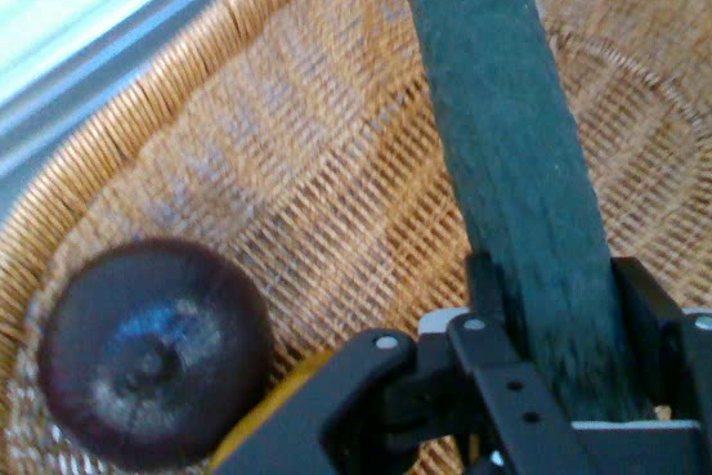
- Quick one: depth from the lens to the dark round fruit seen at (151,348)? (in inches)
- around 10.4 inches
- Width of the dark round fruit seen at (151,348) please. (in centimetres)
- around 7.6 centimetres
